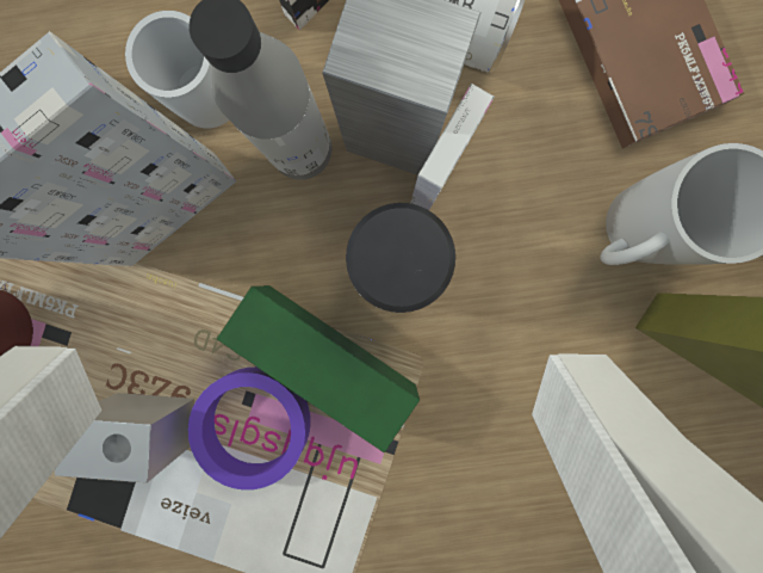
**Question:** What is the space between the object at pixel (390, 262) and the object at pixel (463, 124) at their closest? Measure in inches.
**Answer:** 0.7

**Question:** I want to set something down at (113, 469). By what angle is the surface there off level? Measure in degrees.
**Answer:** 0

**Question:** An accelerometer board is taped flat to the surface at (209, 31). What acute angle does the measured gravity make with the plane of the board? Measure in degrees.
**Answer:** 90

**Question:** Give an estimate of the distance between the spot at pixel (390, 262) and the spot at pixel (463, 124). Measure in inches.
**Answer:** 3.8

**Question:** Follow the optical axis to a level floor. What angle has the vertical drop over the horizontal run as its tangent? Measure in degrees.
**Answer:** 89

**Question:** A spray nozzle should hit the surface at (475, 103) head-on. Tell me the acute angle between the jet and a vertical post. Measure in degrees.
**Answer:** 0

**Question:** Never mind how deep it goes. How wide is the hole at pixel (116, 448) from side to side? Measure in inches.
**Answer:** 0.9

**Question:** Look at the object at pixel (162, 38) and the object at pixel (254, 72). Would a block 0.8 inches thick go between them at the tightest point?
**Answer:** yes

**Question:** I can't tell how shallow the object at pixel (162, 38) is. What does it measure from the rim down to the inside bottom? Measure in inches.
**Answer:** 2.4

